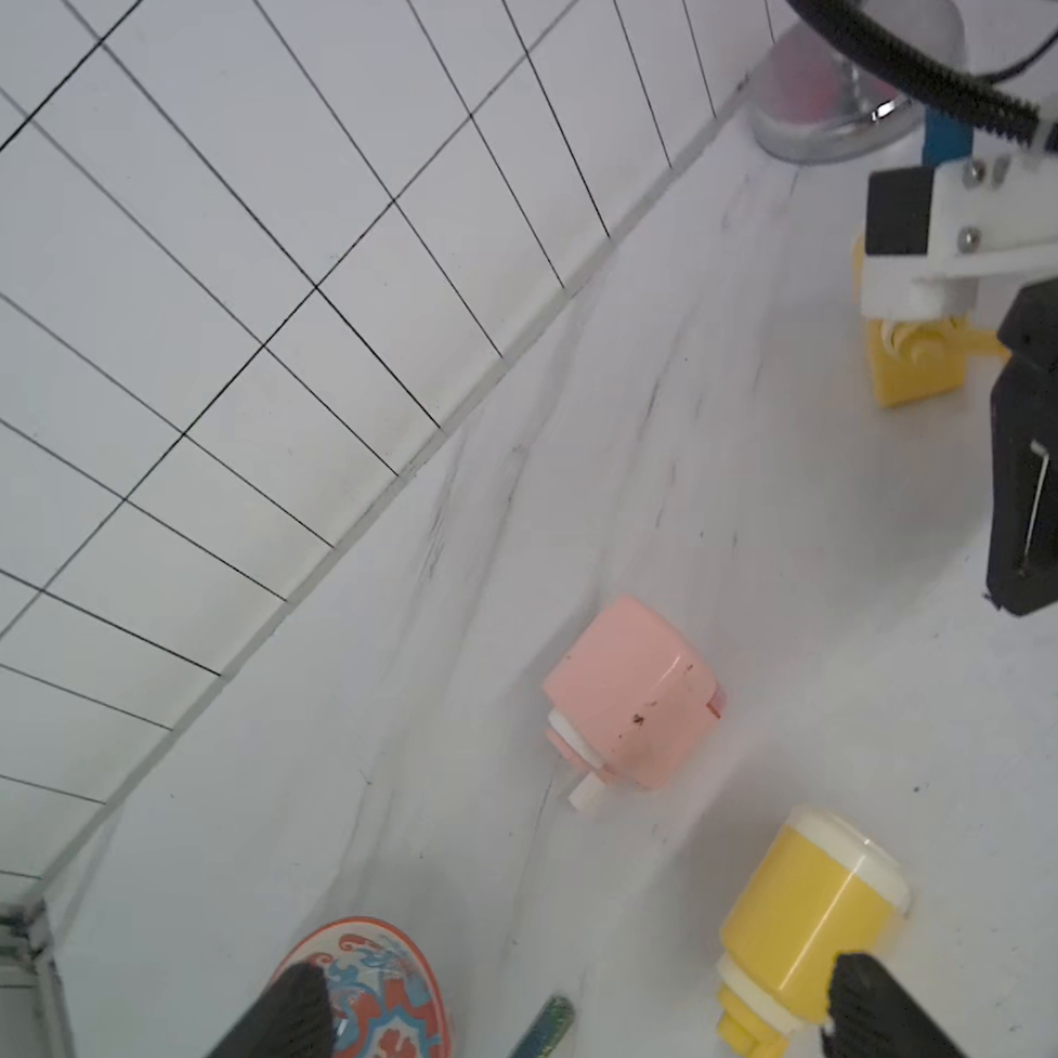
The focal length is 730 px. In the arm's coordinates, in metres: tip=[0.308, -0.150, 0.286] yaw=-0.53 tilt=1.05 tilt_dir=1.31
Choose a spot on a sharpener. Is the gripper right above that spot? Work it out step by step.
Sharpener: pixel (808, 930)
Going straight down, the gripper lands at: (779, 1007)
Offset right in the picture ≈ 0.014 m
Offset up in the picture ≈ 0.021 m
Picture right, in the arm's axes = (cos(yaw), sin(yaw)) = (cos(-0.53), sin(-0.53)) = (0.863, -0.506)
Picture up, in the arm's axes = (-sin(yaw), cos(yaw)) = (0.506, 0.863)
Move = offset right × picture right + offset up × picture up = 0.014 × (0.863, -0.506) + 0.021 × (0.506, 0.863) = (0.023, 0.011) m
Target = tip + move = (0.308, -0.150) + (0.023, 0.011) = (0.331, -0.139) m
Length of the move = √(0.023² + 0.011²) = 0.025 m
Lined up (within 0.02 m)? 0.025 ≥ 0.02, so no
